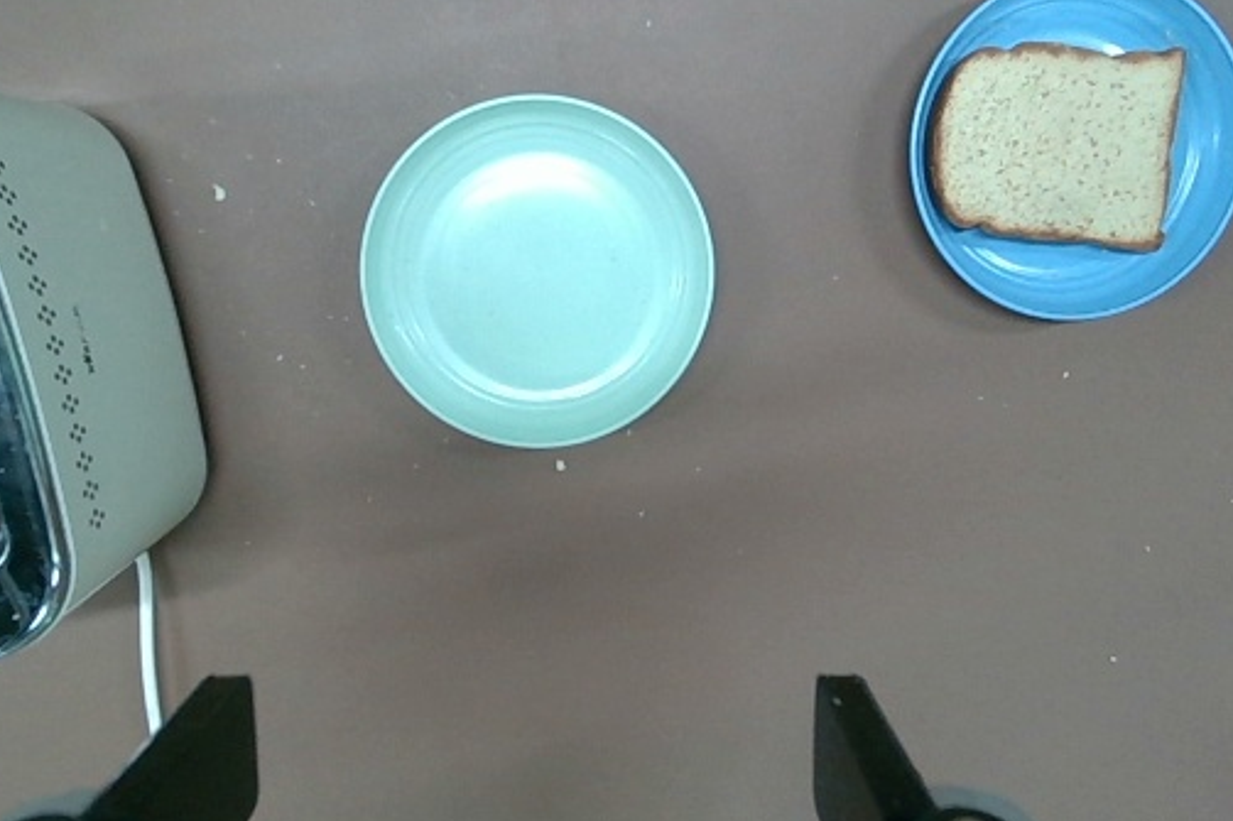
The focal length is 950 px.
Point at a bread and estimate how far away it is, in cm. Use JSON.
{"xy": [1050, 143], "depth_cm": 53.5}
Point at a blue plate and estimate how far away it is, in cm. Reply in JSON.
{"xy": [1111, 8], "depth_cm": 54.3}
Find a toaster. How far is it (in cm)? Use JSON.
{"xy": [6, 442], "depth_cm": 37.9}
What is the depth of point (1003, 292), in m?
0.550
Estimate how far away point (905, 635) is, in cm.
60.0
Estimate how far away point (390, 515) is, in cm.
57.6
